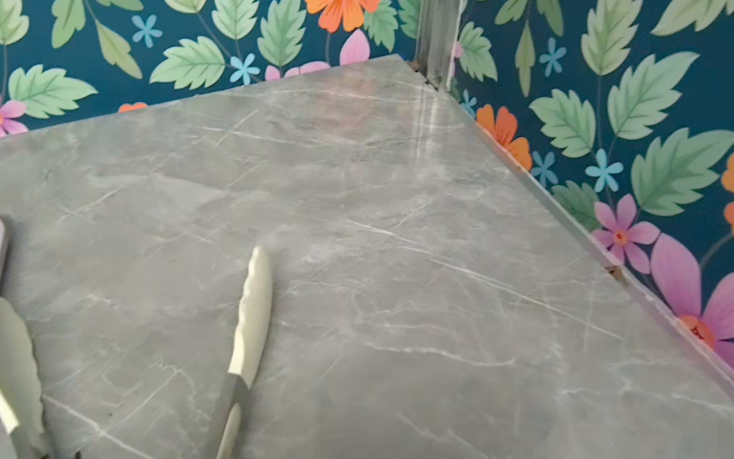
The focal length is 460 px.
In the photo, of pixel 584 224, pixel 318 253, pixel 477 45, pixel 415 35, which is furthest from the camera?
pixel 415 35

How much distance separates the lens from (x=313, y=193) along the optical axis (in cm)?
37.1

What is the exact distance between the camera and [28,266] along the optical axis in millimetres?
301

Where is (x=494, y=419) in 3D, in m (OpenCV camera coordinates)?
(0.065, 0.094, 0.243)

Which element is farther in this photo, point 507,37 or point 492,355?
point 507,37

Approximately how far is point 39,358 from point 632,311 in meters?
0.360

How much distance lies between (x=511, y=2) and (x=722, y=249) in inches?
10.40

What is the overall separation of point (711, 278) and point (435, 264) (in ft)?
0.600

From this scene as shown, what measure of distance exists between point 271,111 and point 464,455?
0.343 metres

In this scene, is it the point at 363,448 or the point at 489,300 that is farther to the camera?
the point at 489,300

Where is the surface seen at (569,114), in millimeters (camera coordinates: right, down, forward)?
(167, -88, 422)

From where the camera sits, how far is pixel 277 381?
250mm

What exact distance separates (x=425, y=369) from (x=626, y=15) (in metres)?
0.273

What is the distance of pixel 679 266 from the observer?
355 millimetres

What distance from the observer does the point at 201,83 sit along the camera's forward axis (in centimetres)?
49.5

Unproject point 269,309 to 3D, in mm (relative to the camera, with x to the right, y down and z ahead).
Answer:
(-61, 47, 277)

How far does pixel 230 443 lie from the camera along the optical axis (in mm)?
219

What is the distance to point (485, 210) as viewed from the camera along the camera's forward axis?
35.9cm

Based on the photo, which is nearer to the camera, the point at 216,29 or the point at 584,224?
the point at 584,224

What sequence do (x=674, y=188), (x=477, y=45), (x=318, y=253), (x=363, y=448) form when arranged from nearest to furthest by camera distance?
(x=363, y=448) < (x=318, y=253) < (x=674, y=188) < (x=477, y=45)

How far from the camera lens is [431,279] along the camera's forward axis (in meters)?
0.311

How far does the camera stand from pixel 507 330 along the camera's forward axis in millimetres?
283

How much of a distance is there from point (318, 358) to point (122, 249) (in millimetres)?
171
